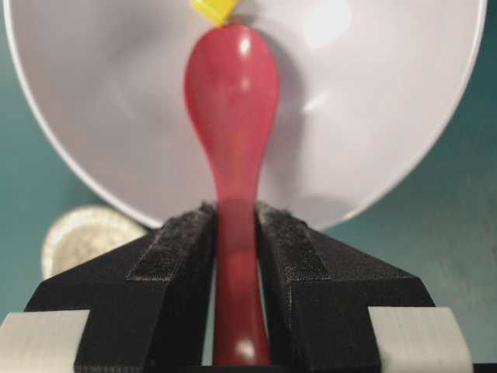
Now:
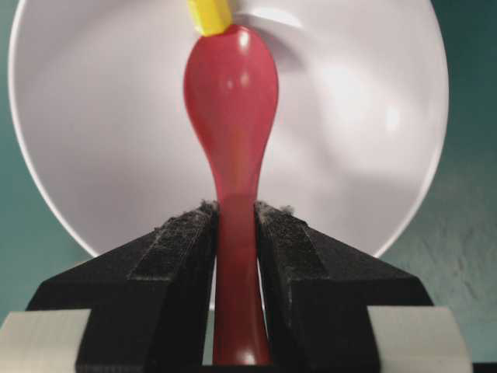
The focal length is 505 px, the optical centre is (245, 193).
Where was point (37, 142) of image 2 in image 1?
[31, 43]
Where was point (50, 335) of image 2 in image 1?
on the gripper
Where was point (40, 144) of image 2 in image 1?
[34, 46]
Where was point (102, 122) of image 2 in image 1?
[105, 37]
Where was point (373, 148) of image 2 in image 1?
[401, 67]
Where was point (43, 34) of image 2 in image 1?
out of view
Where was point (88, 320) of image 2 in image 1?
on the gripper
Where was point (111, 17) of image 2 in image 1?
out of view
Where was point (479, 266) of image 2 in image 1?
out of view
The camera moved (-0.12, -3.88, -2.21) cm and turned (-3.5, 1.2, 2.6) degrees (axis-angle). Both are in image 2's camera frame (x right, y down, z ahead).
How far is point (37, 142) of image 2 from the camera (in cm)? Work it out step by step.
Match in image 1: (31, 43)
Lens distortion: small
Without the rotation = (31, 43) rotated by (3.5, -1.2, -2.6) degrees = (6, 18)
Parallax in y = 18 - 142 = -124 px
Pixels from centre = 18 - 193 = -175 px
Depth = (focal length * move down - pixels from centre * move ahead) / parallax = (505 * (-3.88) - (-175) * (-2.21)) / (-124) = (-1959.4 - 386.75) / (-124) = -2346.15 / (-124) = 18.9 cm
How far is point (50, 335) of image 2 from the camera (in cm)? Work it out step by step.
Match in image 1: it moves with the camera, so can't triangulate
Depth by eye: about 7.5 cm
